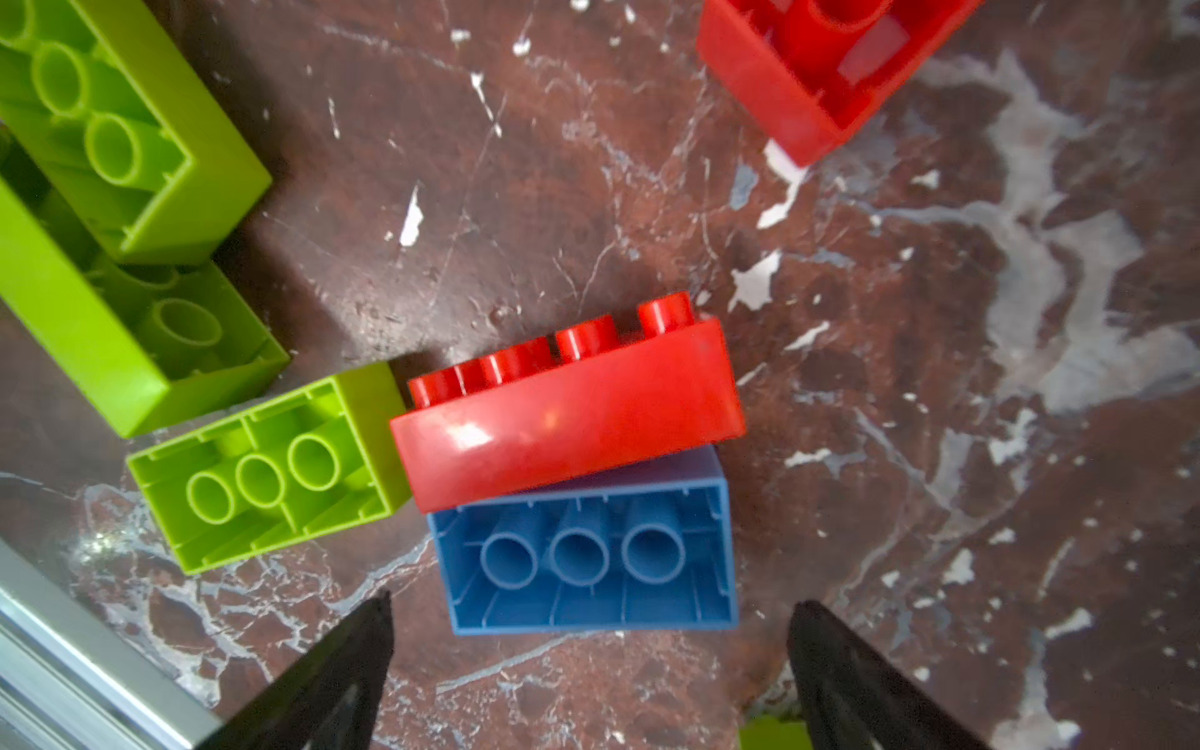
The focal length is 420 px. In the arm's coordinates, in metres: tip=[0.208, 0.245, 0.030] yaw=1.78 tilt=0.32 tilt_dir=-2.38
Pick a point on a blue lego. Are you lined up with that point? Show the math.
Blue lego: pixel (585, 571)
Going straight down, the gripper lands at: (580, 615)
Offset right in the image ~ 0.001 m
Offset up in the image ~ 0.009 m
Image right, in the arm's axes = (cos(yaw), sin(yaw)) = (cos(1.78), sin(1.78)) = (-0.208, 0.978)
Image up, in the arm's axes = (-sin(yaw), cos(yaw)) = (-0.978, -0.208)
Move = offset right * image right + offset up * image up = 0.001 * (-0.208, 0.978) + 0.009 * (-0.978, -0.208) = (-0.009, -0.001) m
Goal = tip + move = (0.208, 0.245) + (-0.009, -0.001) = (0.199, 0.244) m
Length of the move = sqrt((-0.009)**2 + (-0.001)**2) = 0.009 m
Lined up (within 0.02 m)? 0.009 < 0.02, so yes
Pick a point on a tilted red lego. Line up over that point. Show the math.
Tilted red lego: pixel (571, 415)
Going straight down, the gripper lands at: (580, 615)
Offset right in the image ~ 0.001 m
Offset up in the image ~ 0.047 m
Image right, in the arm's axes = (cos(yaw), sin(yaw)) = (cos(1.78), sin(1.78)) = (-0.208, 0.978)
Image up, in the arm's axes = (-sin(yaw), cos(yaw)) = (-0.978, -0.208)
Move = offset right * image right + offset up * image up = 0.001 * (-0.208, 0.978) + 0.047 * (-0.978, -0.208) = (-0.046, -0.009) m
Goal = tip + move = (0.208, 0.245) + (-0.046, -0.009) = (0.162, 0.236) m
Length of the move = sqrt((-0.046)**2 + (-0.009)**2) = 0.047 m
Already lined up (within 0.02 m)? 0.047 >= 0.02, so no
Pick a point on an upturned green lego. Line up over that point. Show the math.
Upturned green lego: pixel (274, 467)
Going straight down, the gripper lands at: (580, 615)
Offset right in the image ~ -0.073 m
Offset up in the image ~ 0.029 m
Image right, in the arm's axes = (cos(yaw), sin(yaw)) = (cos(1.78), sin(1.78)) = (-0.208, 0.978)
Image up, in the arm's axes = (-sin(yaw), cos(yaw)) = (-0.978, -0.208)
Move = offset right * image right + offset up * image up = -0.073 * (-0.208, 0.978) + 0.029 * (-0.978, -0.208) = (-0.013, -0.077) m
Goal = tip + move = (0.208, 0.245) + (-0.013, -0.077) = (0.195, 0.168) m
Length of the move = sqrt((-0.013)**2 + (-0.077)**2) = 0.078 m
Already lined up (within 0.02 m)? 0.078 >= 0.02, so no
